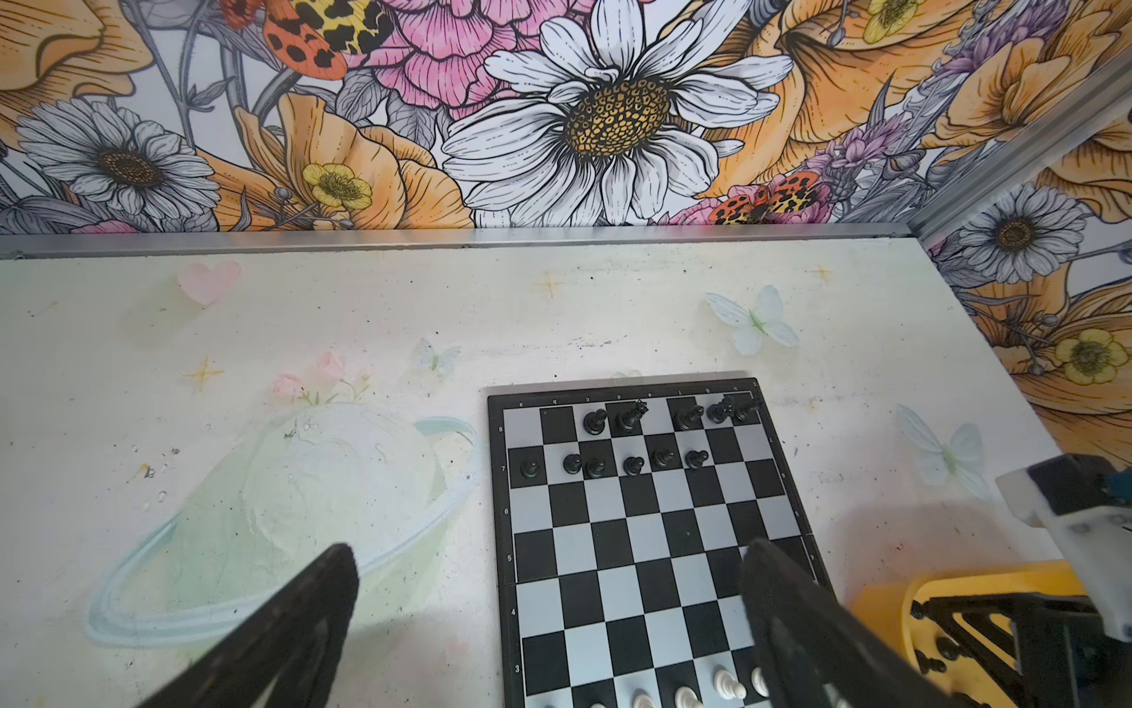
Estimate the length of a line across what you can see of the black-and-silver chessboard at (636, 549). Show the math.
Physical span ≈ 28.0 cm
Endpoints: (497, 557), (813, 539)
Span in pixels = √((813 - 497)² + (557 - 539)²) = 317 px
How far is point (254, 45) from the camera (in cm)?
29.6
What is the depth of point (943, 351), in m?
0.511
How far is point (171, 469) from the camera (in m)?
0.313
